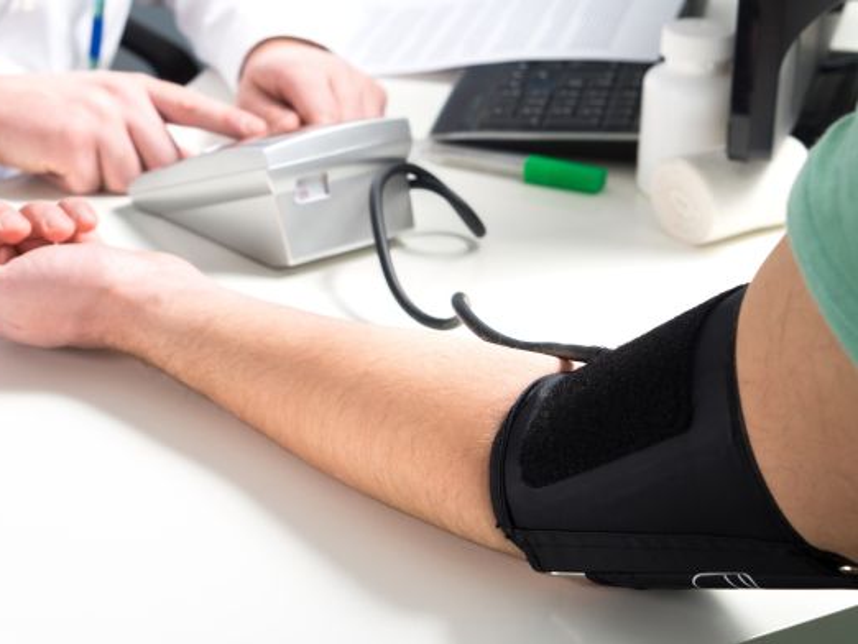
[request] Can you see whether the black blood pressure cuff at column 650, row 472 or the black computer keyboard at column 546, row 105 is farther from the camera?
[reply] the black computer keyboard
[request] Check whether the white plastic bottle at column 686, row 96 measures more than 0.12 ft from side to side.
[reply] yes
